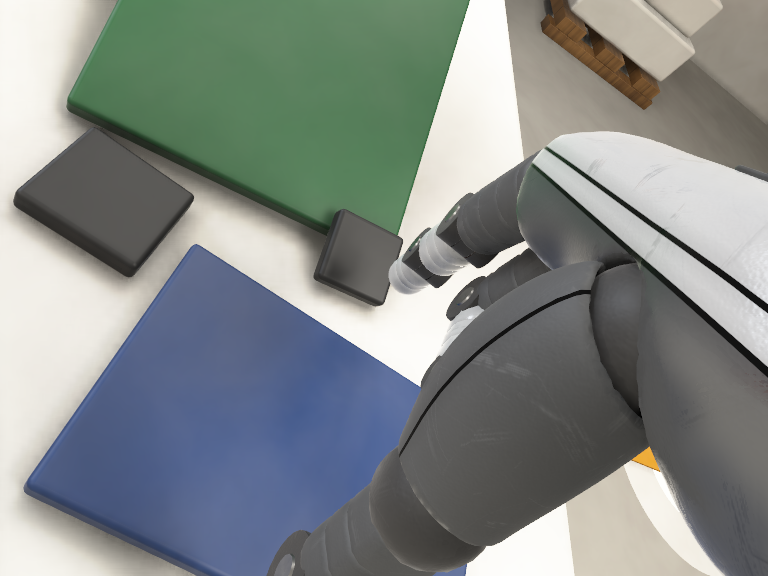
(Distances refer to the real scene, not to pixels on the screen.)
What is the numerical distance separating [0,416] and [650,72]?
12.764ft

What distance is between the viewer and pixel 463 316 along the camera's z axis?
6.60 inches

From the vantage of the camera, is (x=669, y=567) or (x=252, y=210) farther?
(x=669, y=567)

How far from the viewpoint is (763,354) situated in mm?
60

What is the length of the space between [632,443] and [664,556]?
1921mm

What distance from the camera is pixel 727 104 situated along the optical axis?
4.909 m

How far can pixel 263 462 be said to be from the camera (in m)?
0.181

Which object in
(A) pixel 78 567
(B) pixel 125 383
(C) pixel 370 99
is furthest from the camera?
(C) pixel 370 99

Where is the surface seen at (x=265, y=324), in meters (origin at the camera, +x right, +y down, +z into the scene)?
(-0.039, 0.012, 0.205)

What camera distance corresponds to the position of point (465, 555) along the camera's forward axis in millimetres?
101

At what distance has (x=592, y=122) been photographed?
302.8cm

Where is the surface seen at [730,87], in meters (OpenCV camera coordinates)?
(2.862, -1.656, 5.118)

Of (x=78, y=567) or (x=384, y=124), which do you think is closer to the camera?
(x=78, y=567)

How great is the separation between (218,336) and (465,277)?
13.7 centimetres

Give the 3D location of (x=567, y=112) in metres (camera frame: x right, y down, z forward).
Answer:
(0.861, -0.823, 2.907)

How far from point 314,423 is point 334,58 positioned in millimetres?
149

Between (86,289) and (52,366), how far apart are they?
26 millimetres

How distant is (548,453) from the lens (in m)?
0.085

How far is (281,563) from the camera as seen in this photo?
0.123 metres

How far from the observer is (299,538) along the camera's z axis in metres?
0.124

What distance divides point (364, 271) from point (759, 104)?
6109 mm

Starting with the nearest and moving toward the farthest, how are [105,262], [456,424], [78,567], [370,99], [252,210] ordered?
[456,424], [78,567], [105,262], [252,210], [370,99]

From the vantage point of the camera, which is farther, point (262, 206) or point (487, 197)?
point (262, 206)
